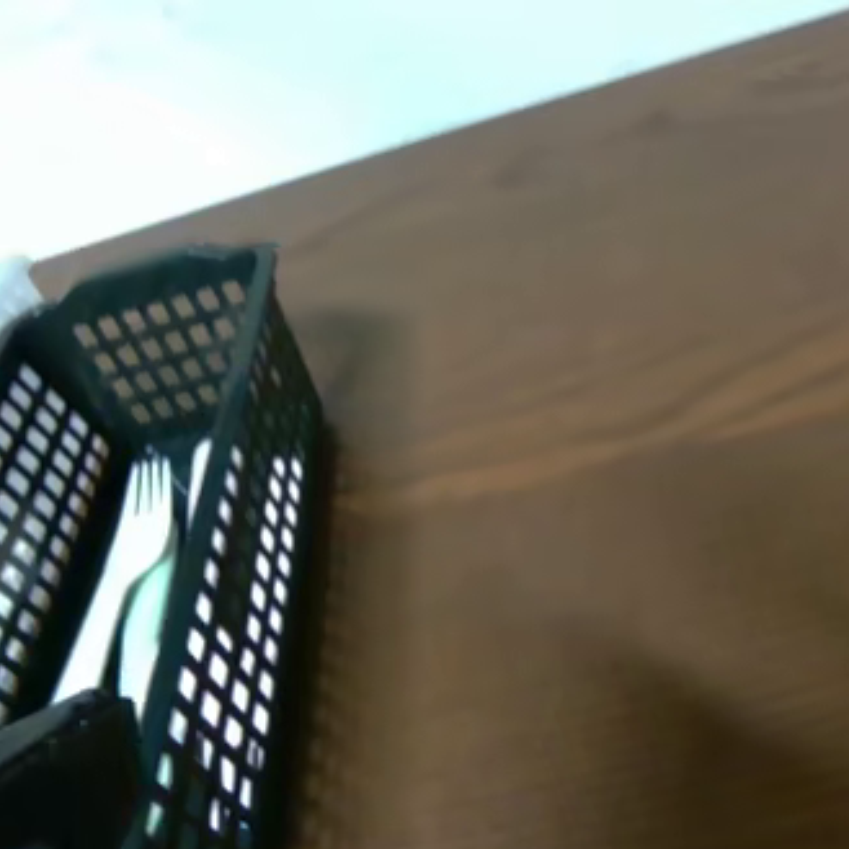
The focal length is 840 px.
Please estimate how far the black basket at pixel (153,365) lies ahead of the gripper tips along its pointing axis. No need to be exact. 11in
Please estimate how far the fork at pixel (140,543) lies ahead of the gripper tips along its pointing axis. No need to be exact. 9in
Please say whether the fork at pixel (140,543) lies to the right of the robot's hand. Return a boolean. False
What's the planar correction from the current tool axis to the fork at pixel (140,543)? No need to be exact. Left 6in, then down 4in
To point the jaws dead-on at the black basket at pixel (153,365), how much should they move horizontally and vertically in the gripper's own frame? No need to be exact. Left 7in, then down 2in
